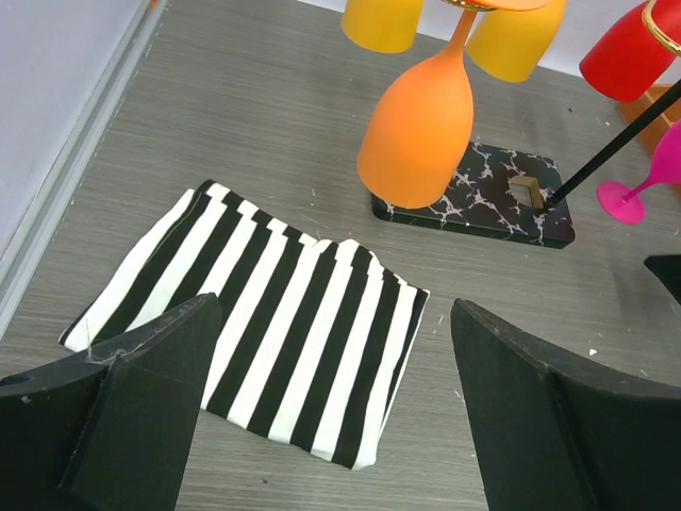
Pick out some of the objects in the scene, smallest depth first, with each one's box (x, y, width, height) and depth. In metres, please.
orange plastic cup: [358, 12, 118, 197], 0.289 m
black and white striped cloth: [60, 181, 369, 287], 0.400 m
yellow plastic cup: [342, 0, 83, 53], 0.422 m
yellow plastic cup: [467, 0, 100, 82], 0.436 m
red plastic cup: [580, 0, 101, 102], 0.459 m
pink plastic goblet: [598, 122, 83, 103], 0.596 m

